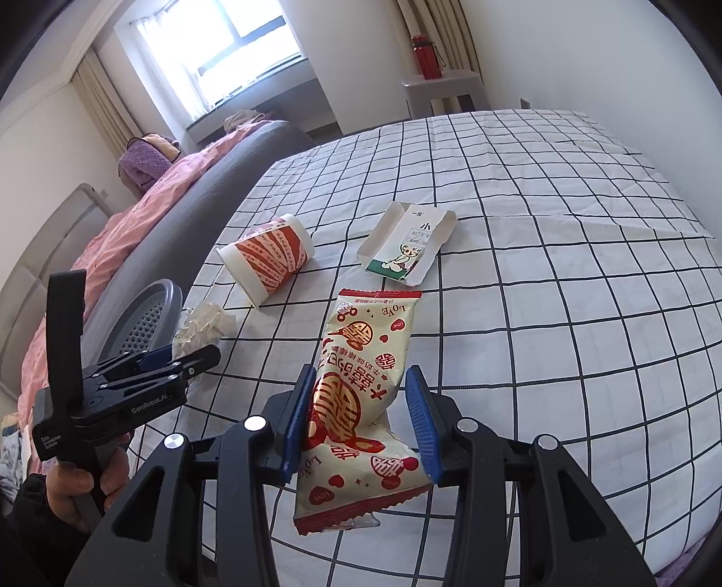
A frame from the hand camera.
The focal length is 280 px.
The distance from the camera to the surface at (327, 141) exceeds that to the surface at (397, 225) by 173.6 centimeters.
In the comparison between the surface at (497, 100) and the surface at (447, 423), the closer to the camera is the surface at (447, 423).
In camera coordinates, the surface at (516, 395) has a depth of 13.9 centimeters.
Looking through the camera, the surface at (496, 339) is about 16.5 centimeters away.
Straight-line distance, the surface at (496, 339) to the surface at (516, 395): 4.0 centimeters.
The image puts the surface at (129, 285) at a depth of 45.4 centimeters.
